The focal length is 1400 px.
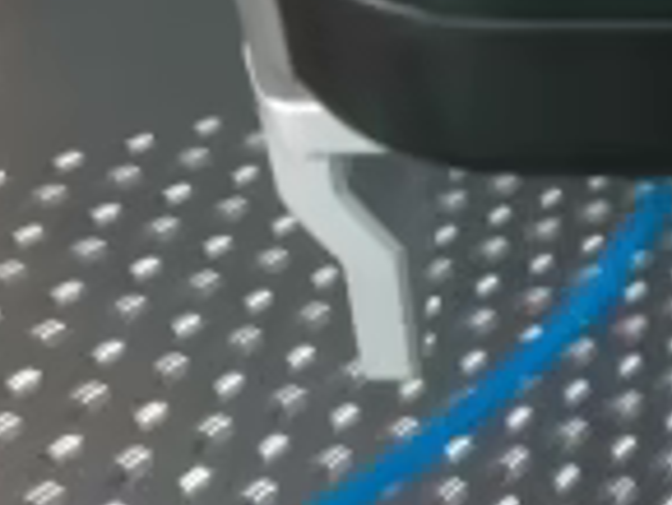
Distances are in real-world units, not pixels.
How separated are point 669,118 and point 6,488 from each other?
24.6 cm

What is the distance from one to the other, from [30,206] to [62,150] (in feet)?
0.073

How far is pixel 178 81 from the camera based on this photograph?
1.345 feet

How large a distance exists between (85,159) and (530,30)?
30.7 cm

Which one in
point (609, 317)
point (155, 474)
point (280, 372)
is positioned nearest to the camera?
point (155, 474)

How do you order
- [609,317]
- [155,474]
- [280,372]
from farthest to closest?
[609,317] > [280,372] > [155,474]

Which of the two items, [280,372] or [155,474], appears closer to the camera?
[155,474]

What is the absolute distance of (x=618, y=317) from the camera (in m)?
0.383

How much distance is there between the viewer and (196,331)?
1.149 ft

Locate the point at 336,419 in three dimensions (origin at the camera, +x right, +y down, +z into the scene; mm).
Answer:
(0, 40, 343)

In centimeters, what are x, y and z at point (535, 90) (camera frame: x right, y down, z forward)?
(1.3, -1.0, 8.9)

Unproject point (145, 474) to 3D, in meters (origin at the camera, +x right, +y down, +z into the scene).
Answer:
(-0.041, 0.049, 0.319)

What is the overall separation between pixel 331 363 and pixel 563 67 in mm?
267

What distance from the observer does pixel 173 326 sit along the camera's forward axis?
13.76 inches

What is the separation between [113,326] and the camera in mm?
345

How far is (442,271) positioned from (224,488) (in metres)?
0.092

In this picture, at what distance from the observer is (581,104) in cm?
8.9

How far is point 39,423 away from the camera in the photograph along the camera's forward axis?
1.061 feet

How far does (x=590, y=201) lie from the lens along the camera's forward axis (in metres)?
0.413

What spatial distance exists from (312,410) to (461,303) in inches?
2.23

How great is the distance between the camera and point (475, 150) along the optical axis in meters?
0.094

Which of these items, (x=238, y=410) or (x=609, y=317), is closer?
(x=238, y=410)
